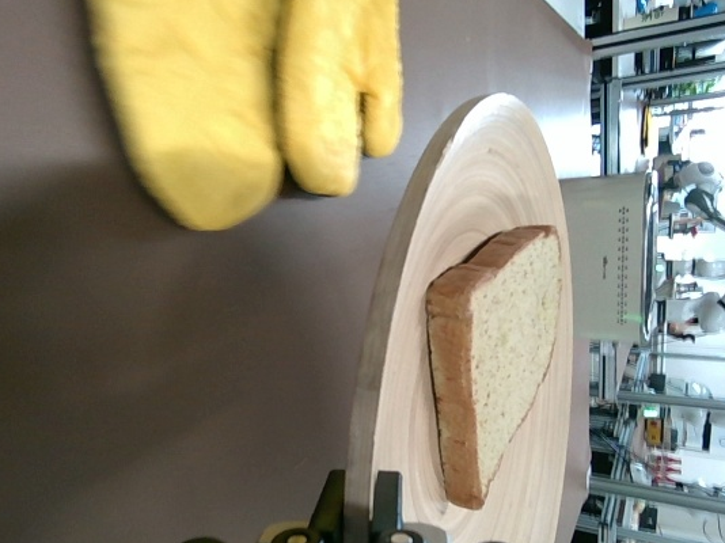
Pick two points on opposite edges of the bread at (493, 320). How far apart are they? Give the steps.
Physical span ≈ 11.5 cm
Edges: (493, 235), (493, 479)
Apparent span = 479 - 235 = 244 px
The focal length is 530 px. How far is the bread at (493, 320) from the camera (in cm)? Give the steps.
Distance from the camera = focal length · physical span / apparent span = 530 · 11.5 / 244 = 25.0 cm
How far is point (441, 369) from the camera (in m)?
0.211
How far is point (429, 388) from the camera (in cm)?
21.6
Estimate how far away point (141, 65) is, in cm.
21.7
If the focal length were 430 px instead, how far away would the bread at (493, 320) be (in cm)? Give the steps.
Distance from the camera = focal length · physical span / apparent span = 430 · 11.5 / 244 = 20.3 cm
